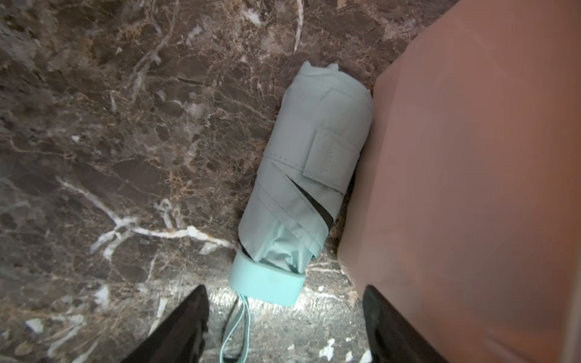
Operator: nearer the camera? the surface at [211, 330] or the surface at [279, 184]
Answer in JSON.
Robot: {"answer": "surface at [279, 184]"}
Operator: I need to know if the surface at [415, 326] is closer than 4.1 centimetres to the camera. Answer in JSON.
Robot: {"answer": false}
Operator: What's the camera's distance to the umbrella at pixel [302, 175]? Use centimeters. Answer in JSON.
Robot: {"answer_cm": 13.0}
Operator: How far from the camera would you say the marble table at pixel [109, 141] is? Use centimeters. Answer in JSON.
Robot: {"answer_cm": 13.7}
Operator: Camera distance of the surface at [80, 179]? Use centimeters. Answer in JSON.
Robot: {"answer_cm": 13.4}
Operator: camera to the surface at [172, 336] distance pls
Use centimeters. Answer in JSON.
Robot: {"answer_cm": 6.3}
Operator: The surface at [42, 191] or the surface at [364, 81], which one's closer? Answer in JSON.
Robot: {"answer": "surface at [42, 191]"}
